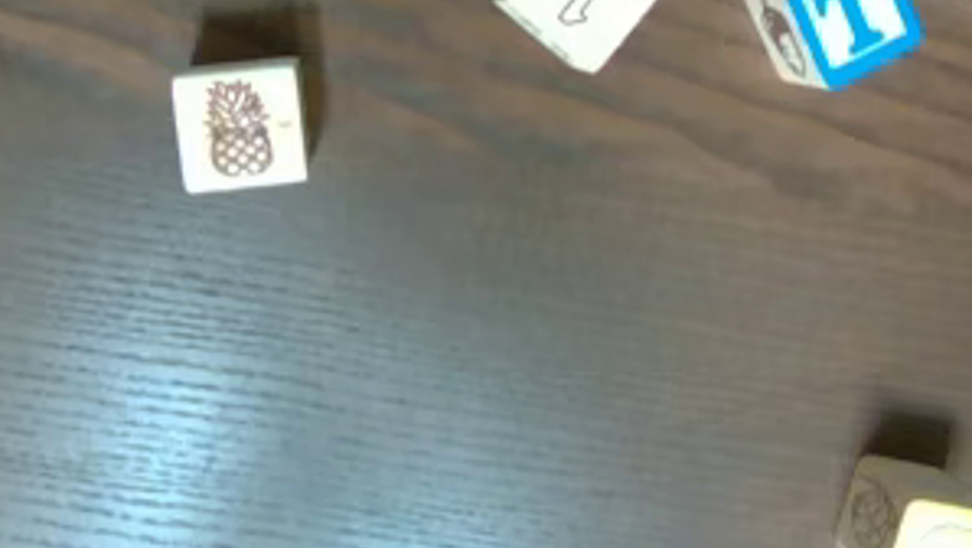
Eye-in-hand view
Input: How wide does the hand have to open to take the pineapple block at (243,96)?
Output: 0.031 m
Input: depth of the pineapple block at (243,96)
Output: 0.260 m
